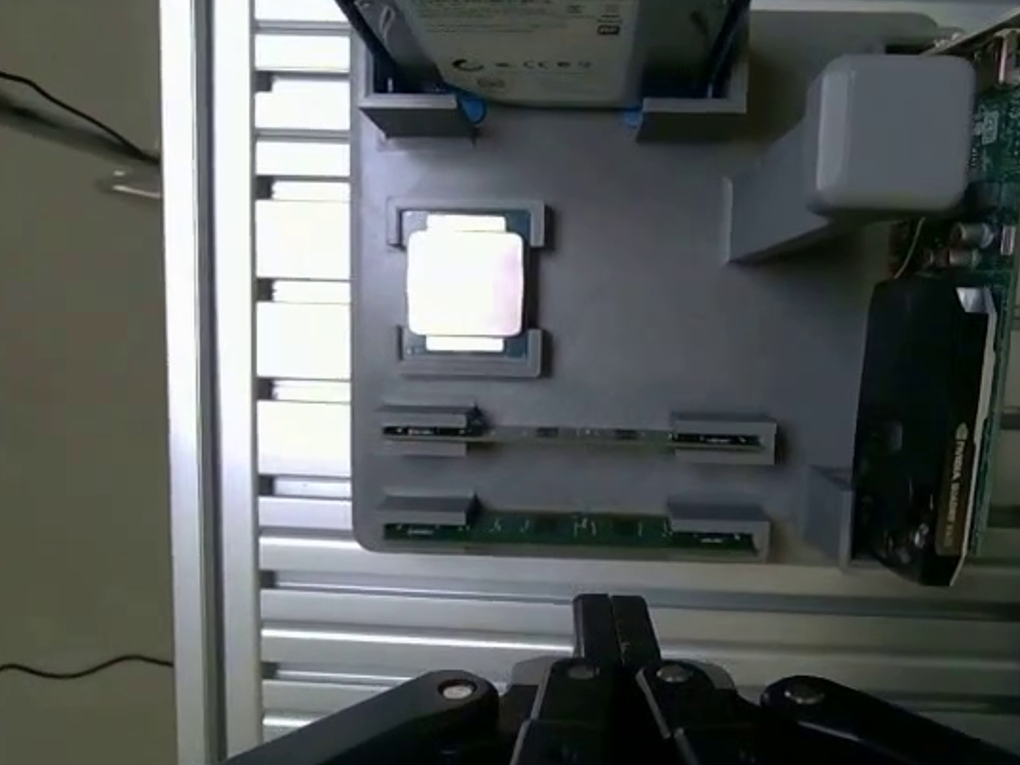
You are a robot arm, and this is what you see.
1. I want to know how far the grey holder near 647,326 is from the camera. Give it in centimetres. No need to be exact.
29
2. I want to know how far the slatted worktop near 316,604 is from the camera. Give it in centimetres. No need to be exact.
31
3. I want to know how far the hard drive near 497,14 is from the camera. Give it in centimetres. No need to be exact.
20
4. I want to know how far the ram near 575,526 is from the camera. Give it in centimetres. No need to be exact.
29
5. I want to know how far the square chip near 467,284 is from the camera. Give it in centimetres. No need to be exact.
27
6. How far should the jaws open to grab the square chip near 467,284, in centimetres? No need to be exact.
4
